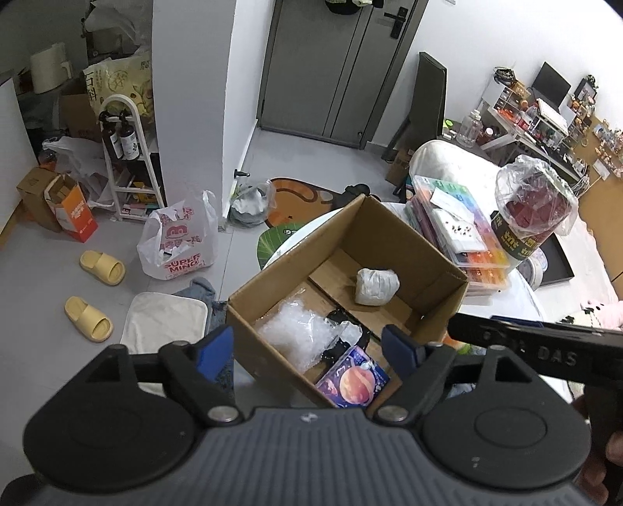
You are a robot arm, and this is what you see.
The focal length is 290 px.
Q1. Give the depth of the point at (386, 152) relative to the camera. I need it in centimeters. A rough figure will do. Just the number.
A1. 182

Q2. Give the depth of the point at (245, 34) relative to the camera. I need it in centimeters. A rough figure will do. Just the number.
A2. 74

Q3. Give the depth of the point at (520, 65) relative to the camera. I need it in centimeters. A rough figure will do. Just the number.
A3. 116

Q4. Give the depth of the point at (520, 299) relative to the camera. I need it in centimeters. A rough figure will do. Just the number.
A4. 43

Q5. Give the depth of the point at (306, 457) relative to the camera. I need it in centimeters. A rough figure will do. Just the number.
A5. 5

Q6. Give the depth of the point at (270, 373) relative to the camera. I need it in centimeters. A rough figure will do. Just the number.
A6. 22

